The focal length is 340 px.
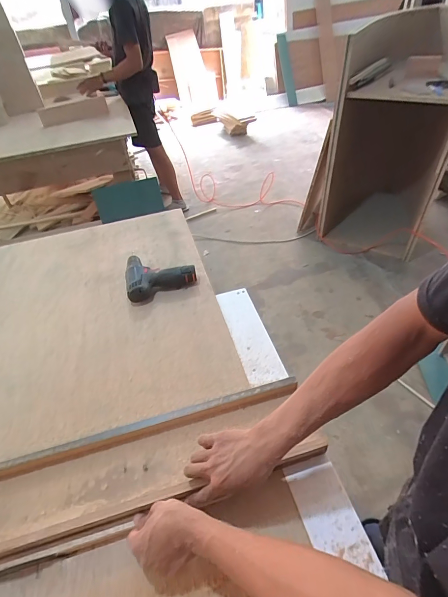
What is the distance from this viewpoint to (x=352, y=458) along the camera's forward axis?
131.0cm

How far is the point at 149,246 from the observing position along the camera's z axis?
1.04 meters

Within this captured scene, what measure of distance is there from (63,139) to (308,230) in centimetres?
156.8

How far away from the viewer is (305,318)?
6.042 feet

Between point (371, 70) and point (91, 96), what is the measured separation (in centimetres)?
151.9

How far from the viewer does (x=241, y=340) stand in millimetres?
773

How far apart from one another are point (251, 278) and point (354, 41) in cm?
123.7

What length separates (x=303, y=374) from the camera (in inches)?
60.57

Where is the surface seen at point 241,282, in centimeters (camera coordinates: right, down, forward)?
(11.1, -10.2, 207.7)

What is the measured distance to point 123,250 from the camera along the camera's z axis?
1.04 m

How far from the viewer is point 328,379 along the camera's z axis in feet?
1.44

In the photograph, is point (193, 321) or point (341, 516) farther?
point (193, 321)

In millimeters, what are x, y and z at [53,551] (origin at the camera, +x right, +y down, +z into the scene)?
(-255, 380, 503)

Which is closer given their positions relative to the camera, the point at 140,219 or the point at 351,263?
the point at 140,219

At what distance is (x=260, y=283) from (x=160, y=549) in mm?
1672

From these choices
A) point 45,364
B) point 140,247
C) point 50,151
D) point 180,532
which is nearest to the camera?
point 180,532

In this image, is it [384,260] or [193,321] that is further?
[384,260]

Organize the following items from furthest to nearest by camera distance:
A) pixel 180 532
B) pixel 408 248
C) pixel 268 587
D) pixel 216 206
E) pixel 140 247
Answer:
pixel 216 206, pixel 408 248, pixel 140 247, pixel 180 532, pixel 268 587

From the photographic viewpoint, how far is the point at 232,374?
712mm

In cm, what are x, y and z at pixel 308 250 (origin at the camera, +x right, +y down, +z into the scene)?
(55.5, -31.7, 219.7)

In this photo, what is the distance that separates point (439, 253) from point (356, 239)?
0.47 metres

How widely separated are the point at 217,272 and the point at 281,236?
55.0cm

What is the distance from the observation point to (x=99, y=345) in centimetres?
80.9
